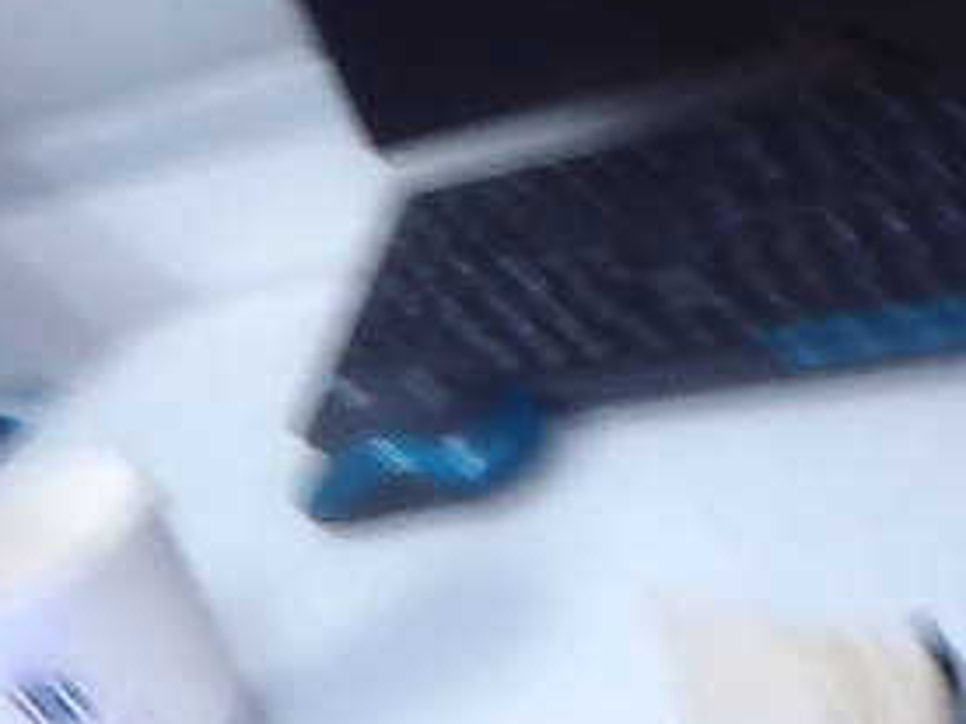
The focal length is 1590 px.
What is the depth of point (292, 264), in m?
0.798
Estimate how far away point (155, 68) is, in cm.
78.7
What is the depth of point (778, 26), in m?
0.562
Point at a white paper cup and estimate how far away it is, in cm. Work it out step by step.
Position in the image: (47, 585)
Edges: (14, 713), (177, 550)
Apparent span = √((177 - 14)² + (713 - 550)²) = 231 px
Physical span ≈ 5.9 cm
Distance from the camera = focal length × physical span / apparent span = 1590 × 5.9 / 231 = 40.6 cm
